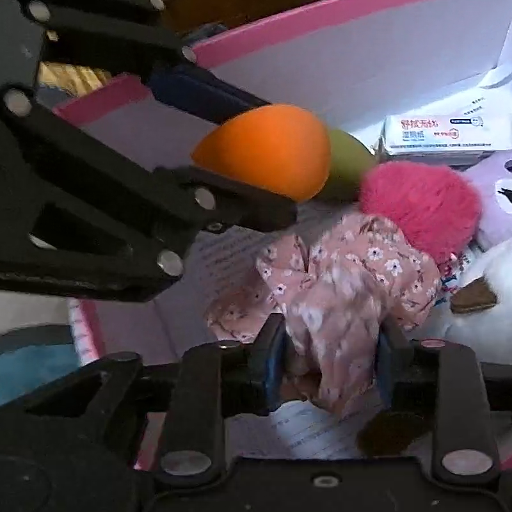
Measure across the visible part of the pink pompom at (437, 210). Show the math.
Actual span ≈ 6.0 cm
Opposite edges: (374, 167), (473, 236)
Apparent span = √((473 - 374)² + (236 - 167)²) = 121 px
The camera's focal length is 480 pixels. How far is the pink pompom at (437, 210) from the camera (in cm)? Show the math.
Depth = focal length · actual span / apparent span = 480 · 6.0 / 121 = 23.8 cm
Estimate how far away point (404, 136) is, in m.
0.26
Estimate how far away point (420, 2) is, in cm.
24.1
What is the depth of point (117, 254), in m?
0.11
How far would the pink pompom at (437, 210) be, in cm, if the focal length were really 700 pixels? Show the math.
Depth = focal length · actual span / apparent span = 700 · 6.0 / 121 = 34.7 cm
